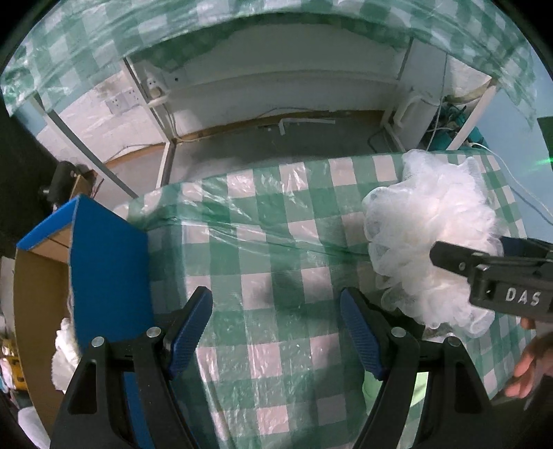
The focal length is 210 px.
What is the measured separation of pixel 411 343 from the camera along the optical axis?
0.060 metres

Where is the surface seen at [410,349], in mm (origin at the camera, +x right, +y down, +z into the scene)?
(50, 43, 57)

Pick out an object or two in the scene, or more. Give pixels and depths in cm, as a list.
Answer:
- blue-sided cardboard box (110,270): 14.3 cm
- pouf (431,221): 12.7 cm

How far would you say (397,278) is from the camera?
153 millimetres

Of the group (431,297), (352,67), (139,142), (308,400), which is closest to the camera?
(431,297)

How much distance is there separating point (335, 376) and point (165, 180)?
0.761 meters

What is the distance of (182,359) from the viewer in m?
0.066

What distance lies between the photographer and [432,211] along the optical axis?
12.8 centimetres

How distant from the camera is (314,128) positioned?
29.16 inches

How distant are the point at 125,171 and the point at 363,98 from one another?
103.9 cm

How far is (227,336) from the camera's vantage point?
177mm

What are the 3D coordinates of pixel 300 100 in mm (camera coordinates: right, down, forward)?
(94, -485, 665)

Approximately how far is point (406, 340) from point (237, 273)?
0.537ft

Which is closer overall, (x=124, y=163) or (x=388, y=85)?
(x=388, y=85)

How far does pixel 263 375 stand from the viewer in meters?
0.166

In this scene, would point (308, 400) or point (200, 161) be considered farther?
point (200, 161)

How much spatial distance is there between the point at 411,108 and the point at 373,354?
0.794 meters

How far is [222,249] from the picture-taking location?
20.7cm
